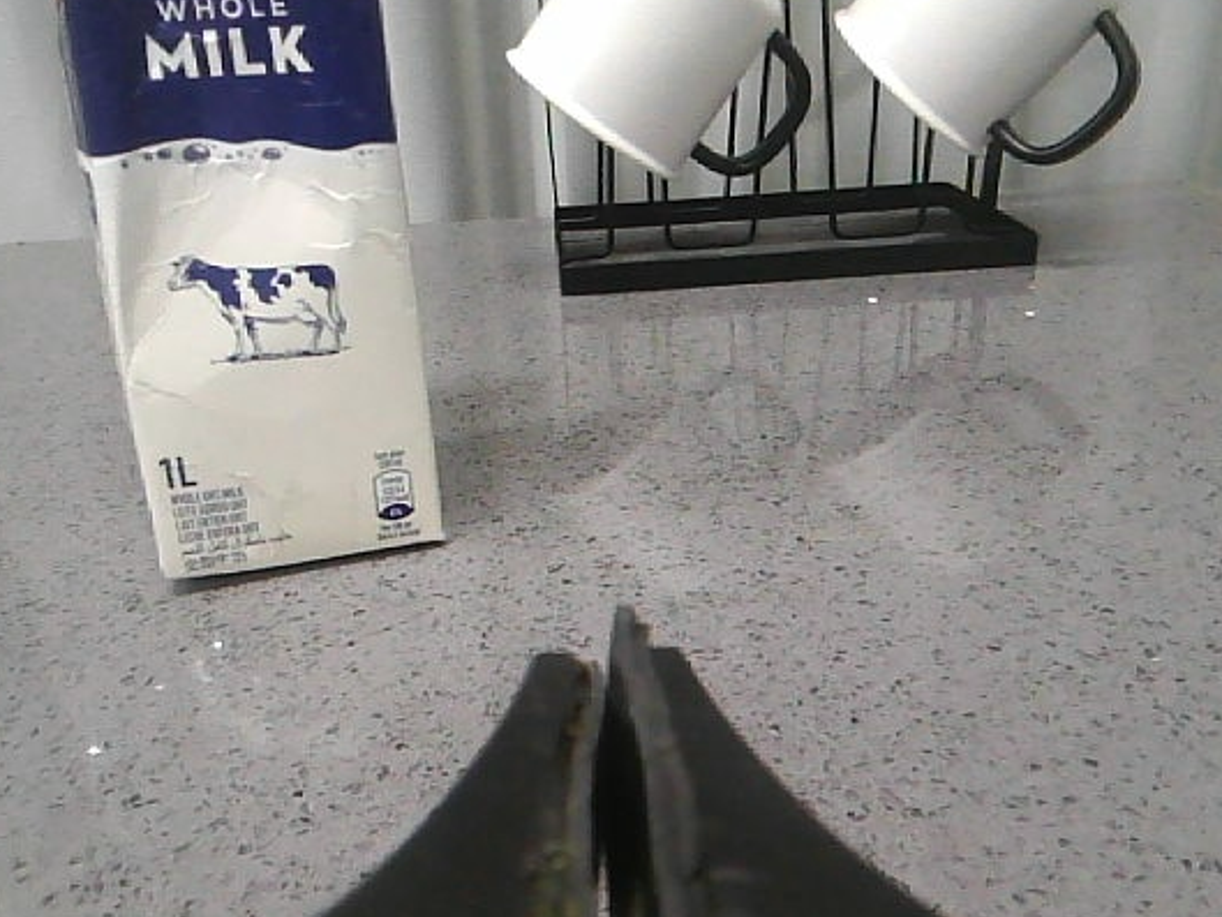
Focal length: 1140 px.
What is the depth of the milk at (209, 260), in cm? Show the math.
Physical size: about 7.0 cm
Edge pixels: (103, 274), (405, 235)
Size in pixels = sqrt((405 - 103)^2 + (274 - 235)^2) = 305 px
Distance from the camera = focal length * physical size / size in pixels = 1140 * 7.0 / 305 = 26.2 cm
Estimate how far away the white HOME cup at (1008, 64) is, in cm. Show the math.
Physical size: about 11.0 cm
Edge pixels: (865, 64), (1137, 64)
Size in pixels = 1137 - 865 = 272 px
Distance from the camera = focal length * physical size / size in pixels = 1140 * 11.0 / 272 = 46.1 cm
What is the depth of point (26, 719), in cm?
25.9
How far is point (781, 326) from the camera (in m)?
0.484
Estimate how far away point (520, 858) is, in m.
0.071
